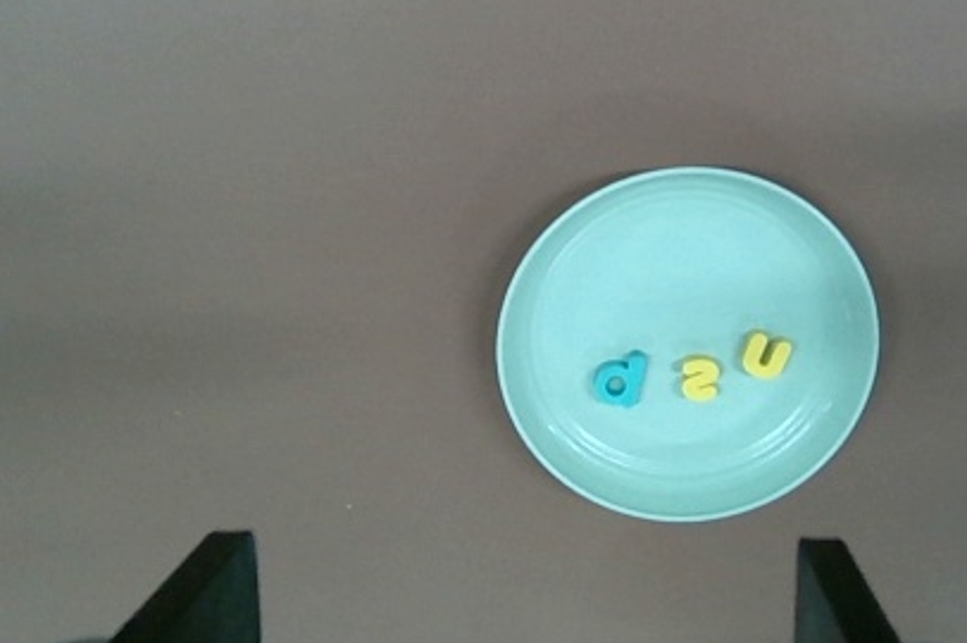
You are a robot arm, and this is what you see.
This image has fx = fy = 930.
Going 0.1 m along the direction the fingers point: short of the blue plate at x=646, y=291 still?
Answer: Yes
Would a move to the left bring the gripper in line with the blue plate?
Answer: No
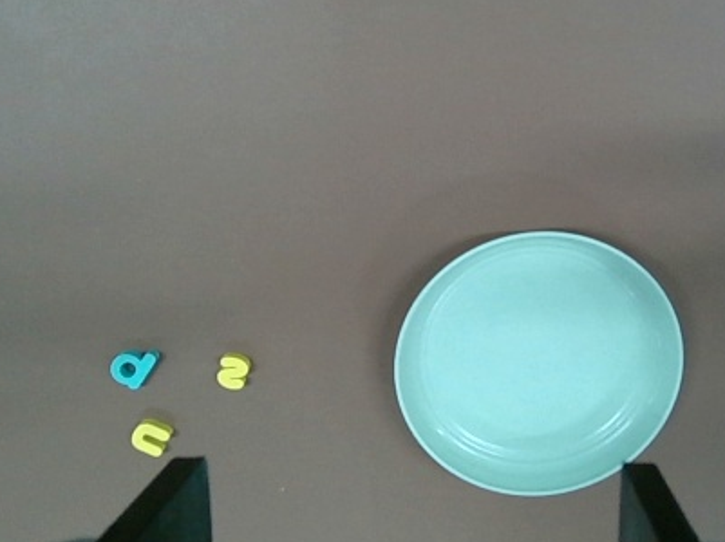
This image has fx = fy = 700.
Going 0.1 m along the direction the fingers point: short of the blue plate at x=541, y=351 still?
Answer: Yes
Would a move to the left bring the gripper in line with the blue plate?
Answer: No
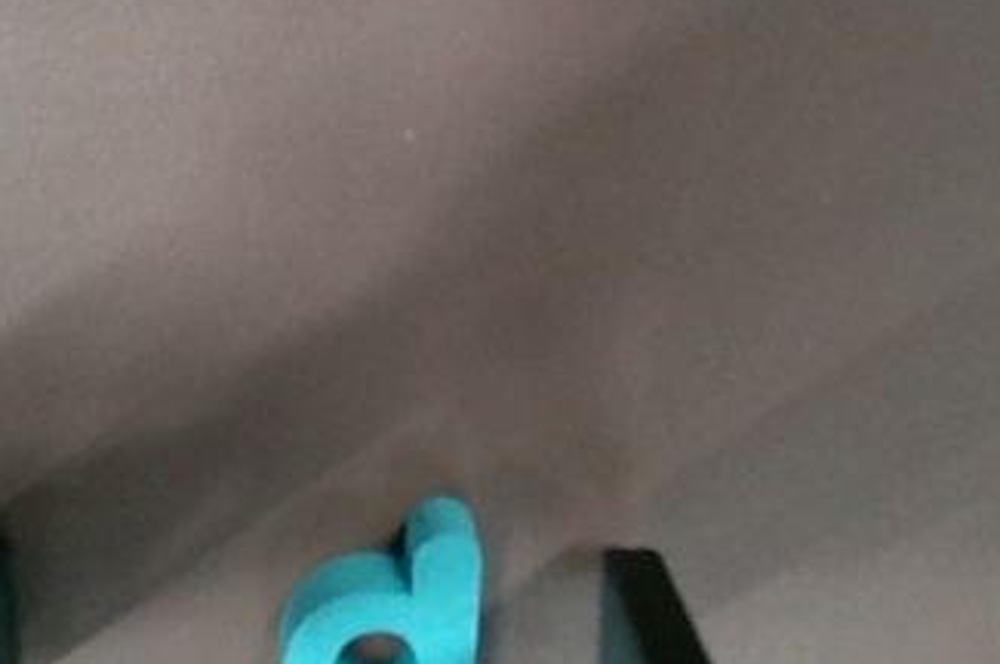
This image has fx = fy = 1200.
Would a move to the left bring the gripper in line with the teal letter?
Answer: No
